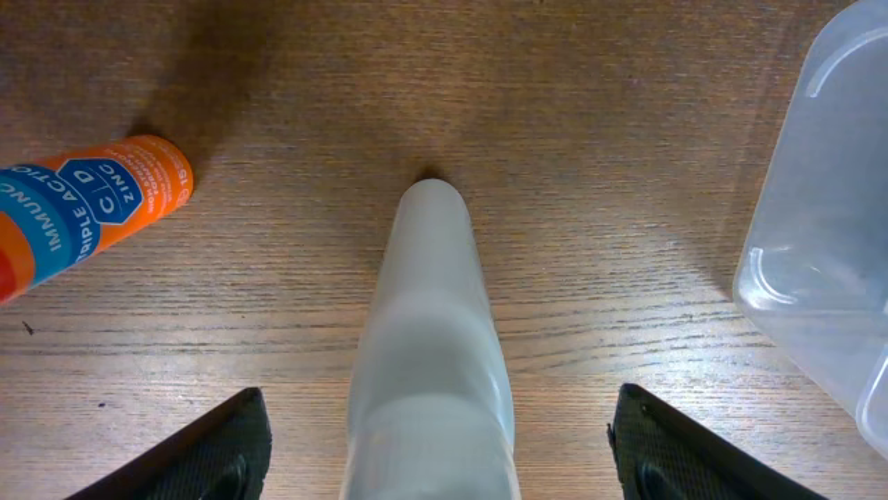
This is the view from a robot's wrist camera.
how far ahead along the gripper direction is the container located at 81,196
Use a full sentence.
The fingertips would come level with the container located at 81,196 after a forward move of 3.7 cm.

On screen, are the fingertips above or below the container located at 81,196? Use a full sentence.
The fingertips appear below the container located at 81,196 in the image.

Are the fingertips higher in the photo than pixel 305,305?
No.

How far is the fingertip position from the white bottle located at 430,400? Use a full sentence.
The gap between the jaw tips and the white bottle located at 430,400 is about 2.0 cm.

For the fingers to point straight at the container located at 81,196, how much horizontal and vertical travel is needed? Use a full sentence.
Relative to where the gripper currently aims, the container located at 81,196 lies 9.2 cm left and 3.5 cm up.

